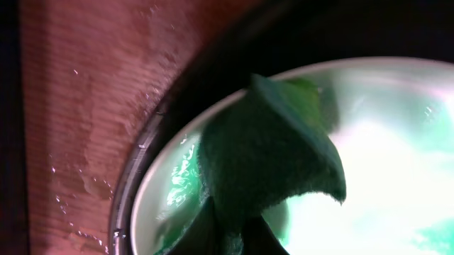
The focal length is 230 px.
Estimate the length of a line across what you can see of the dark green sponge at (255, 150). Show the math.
Real span ~ 5.0 cm
Edges: (199, 167), (323, 130)
Span in pixels = sqrt((323 - 199)**2 + (167 - 130)**2) = 129 px
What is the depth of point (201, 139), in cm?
9.4
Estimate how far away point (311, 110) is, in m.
0.09
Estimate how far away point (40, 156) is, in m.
0.12
